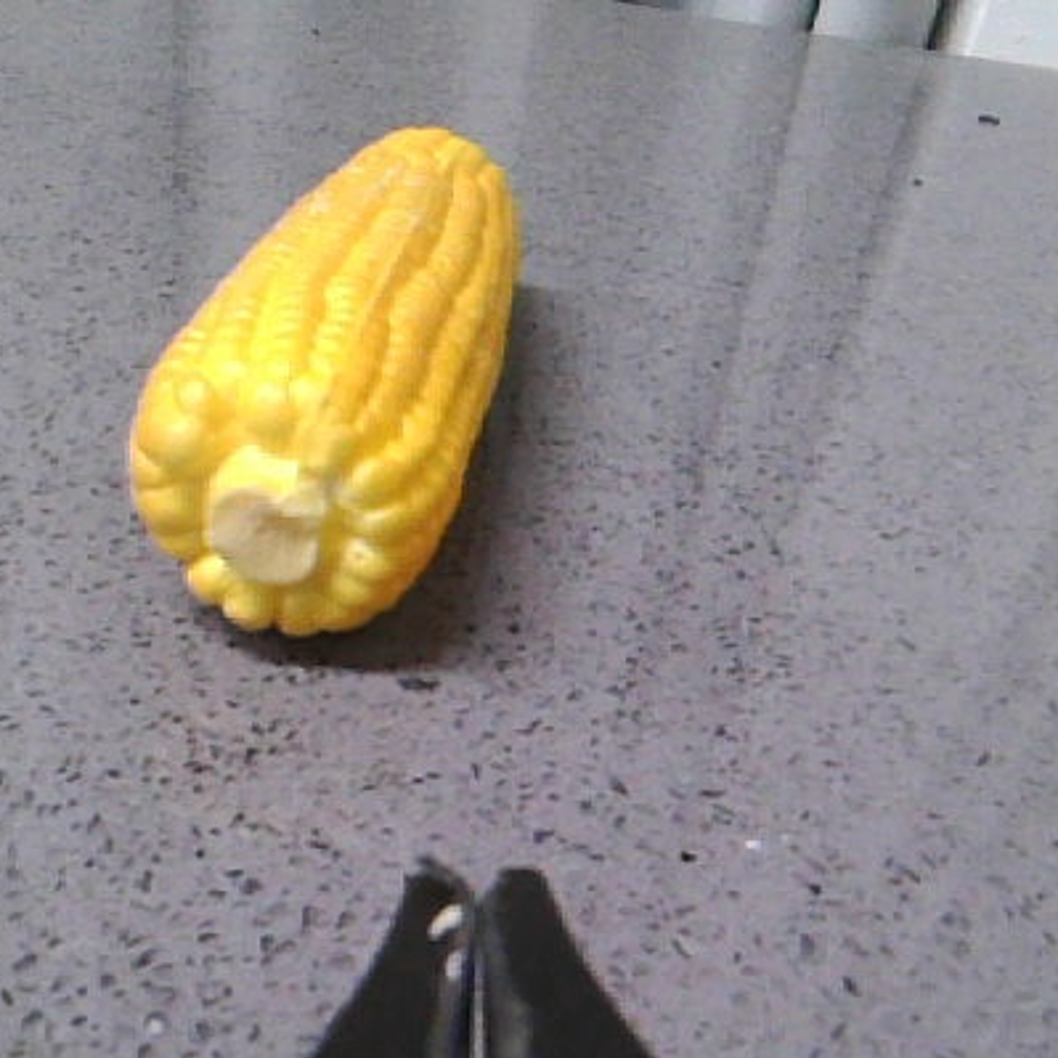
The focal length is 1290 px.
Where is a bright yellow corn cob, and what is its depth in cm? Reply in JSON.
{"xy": [306, 422], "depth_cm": 18.2}
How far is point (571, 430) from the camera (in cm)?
27.5
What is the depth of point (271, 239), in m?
0.230
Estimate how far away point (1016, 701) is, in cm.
22.0
